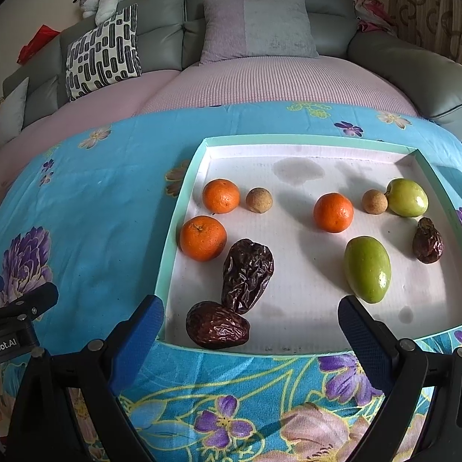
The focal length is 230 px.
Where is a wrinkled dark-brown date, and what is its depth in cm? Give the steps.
Location: (249, 266)
Edges: (223, 265), (266, 287)
Span in the image = √((266 - 223)² + (287 - 265)²) = 48 px
True span ≈ 3.5 cm
Depth = focal length · true span / span in the image = 230 · 3.5 / 48 = 16.8 cm
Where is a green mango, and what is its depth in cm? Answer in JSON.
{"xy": [406, 196], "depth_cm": 18.2}
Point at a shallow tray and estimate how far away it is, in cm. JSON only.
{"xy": [435, 298], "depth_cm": 15.5}
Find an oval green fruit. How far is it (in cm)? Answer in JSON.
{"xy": [366, 263], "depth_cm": 14.9}
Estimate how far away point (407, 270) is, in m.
0.17
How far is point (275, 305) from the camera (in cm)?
17.0
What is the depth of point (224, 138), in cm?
25.4
